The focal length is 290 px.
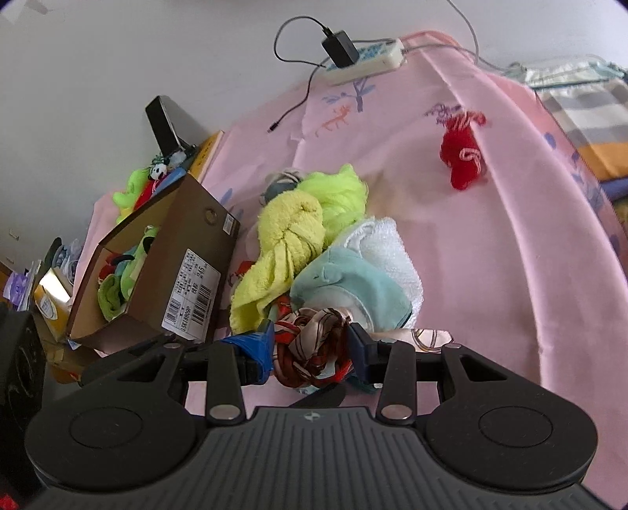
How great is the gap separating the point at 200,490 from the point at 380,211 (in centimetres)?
27.3

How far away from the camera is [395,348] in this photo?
0.089 meters

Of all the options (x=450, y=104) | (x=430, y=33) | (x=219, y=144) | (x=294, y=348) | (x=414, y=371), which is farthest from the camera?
(x=219, y=144)

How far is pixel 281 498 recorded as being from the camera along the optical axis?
0.112 feet

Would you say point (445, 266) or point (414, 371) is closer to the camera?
point (414, 371)

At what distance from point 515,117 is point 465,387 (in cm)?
32.5

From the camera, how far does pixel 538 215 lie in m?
0.185

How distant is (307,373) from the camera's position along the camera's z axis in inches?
6.50

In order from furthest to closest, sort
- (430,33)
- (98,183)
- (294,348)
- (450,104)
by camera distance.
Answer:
(98,183)
(430,33)
(450,104)
(294,348)

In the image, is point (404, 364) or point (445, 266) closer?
point (404, 364)

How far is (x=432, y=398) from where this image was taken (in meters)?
0.151

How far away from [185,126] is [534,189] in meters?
0.788

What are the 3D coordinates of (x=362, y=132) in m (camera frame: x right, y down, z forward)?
(0.068, -0.168, 0.371)

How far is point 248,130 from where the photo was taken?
614mm

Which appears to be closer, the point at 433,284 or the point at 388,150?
the point at 433,284

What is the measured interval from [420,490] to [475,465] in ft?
0.040

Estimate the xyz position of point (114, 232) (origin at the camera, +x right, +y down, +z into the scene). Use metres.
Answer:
(-0.365, -0.043, 0.449)

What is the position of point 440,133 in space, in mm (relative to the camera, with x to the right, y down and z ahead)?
(144, -136, 286)

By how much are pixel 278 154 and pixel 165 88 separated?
42.9cm

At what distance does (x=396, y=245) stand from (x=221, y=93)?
25.33 inches

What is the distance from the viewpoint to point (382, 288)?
17.0 centimetres

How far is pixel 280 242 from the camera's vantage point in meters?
0.215

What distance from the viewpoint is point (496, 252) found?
0.193 m
